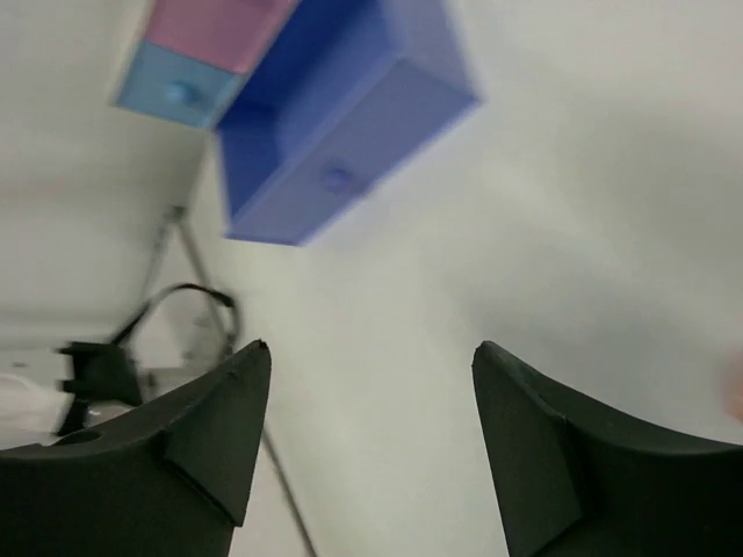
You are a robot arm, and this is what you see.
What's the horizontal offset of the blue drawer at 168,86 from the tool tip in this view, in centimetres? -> Left by 16.8 cm
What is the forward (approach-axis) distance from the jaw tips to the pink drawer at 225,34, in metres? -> 0.281 m
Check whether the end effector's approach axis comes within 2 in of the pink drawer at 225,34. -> No
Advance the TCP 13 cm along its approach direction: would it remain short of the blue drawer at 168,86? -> Yes
